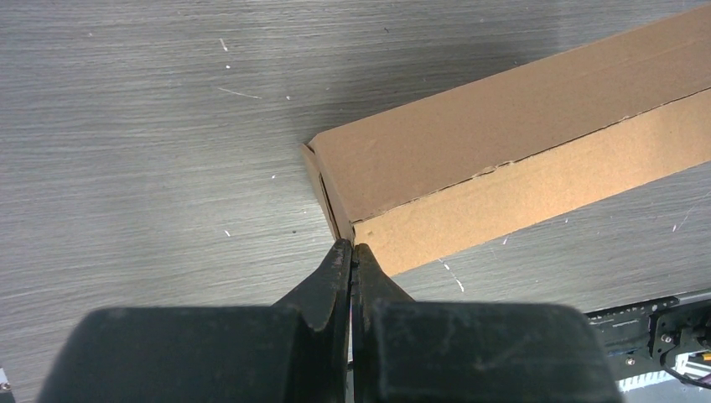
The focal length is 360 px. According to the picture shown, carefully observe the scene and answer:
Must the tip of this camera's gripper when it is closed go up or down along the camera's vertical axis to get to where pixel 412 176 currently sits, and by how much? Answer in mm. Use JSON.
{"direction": "up", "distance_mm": 30}

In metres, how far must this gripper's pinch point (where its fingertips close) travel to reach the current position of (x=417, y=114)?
0.073

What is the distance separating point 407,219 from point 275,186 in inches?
7.84

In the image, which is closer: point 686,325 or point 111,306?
point 111,306

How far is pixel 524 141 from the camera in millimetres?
164

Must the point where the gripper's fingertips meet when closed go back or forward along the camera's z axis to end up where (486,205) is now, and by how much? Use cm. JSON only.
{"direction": "forward", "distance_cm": 3.3}

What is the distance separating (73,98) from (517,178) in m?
0.340

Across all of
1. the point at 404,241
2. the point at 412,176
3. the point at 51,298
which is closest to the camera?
the point at 412,176

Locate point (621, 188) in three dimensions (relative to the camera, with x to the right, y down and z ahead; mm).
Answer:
(148, -9, 199)

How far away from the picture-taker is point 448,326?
3.2 centimetres

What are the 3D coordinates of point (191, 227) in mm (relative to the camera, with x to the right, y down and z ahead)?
(-153, 22, 337)

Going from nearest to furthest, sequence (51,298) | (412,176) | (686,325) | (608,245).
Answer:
(412,176)
(51,298)
(608,245)
(686,325)

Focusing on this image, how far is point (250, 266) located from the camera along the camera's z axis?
357 mm

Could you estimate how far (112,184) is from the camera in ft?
1.034

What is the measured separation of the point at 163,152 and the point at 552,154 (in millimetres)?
300

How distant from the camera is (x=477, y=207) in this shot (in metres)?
0.181

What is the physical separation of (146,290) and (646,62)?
41.2cm

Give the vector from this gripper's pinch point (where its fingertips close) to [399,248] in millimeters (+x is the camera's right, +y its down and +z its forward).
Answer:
(24, 4, 29)

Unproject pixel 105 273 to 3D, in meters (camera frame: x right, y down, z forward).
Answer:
(-0.232, 0.064, 0.333)

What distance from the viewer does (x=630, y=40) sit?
0.185m

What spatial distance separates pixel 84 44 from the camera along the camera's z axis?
0.936ft

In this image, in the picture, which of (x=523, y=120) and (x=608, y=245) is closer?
(x=523, y=120)

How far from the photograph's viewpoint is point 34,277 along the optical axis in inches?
12.68

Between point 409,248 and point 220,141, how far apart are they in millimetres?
219

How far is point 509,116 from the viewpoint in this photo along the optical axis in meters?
0.169

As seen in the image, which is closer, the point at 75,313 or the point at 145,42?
the point at 145,42
